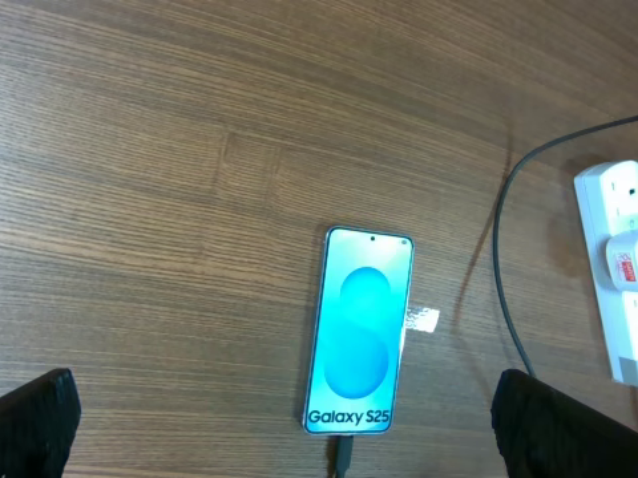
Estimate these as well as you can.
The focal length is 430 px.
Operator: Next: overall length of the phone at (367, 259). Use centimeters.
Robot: 14.6 cm
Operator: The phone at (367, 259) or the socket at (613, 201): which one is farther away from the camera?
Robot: The socket
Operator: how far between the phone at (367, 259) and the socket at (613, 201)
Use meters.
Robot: 0.236 m
